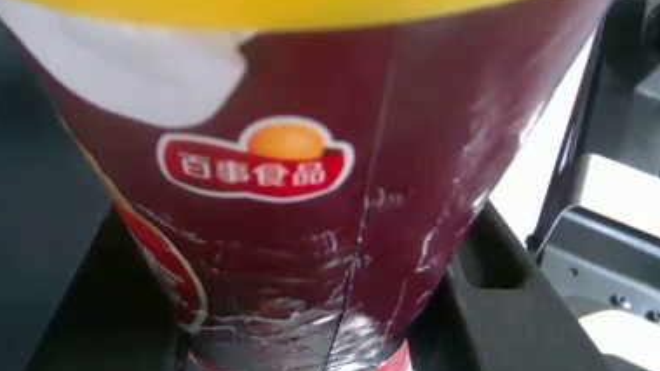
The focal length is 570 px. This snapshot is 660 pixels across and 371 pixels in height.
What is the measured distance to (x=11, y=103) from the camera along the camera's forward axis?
0.939 feet

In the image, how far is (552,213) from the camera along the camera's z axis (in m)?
0.45

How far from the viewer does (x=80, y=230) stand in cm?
26.3

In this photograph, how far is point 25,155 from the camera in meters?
0.27

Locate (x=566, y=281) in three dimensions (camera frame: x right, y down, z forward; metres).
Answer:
(0.162, 0.065, 0.431)

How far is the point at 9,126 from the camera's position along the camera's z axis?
11.04 inches

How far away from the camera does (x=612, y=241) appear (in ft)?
1.39

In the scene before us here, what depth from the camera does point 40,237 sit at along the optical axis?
0.845 ft

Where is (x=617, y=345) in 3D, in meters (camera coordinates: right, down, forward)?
(0.178, 0.100, 0.399)

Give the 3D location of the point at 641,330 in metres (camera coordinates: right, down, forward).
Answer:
(0.198, 0.092, 0.409)

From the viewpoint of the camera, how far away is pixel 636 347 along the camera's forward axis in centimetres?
40.0

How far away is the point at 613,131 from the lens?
18.25 inches
